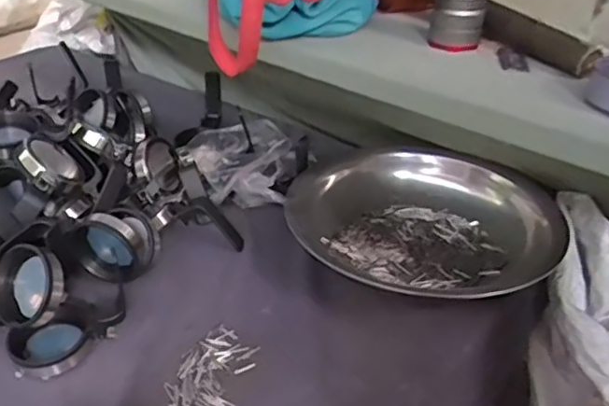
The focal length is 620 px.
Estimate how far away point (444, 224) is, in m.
0.631
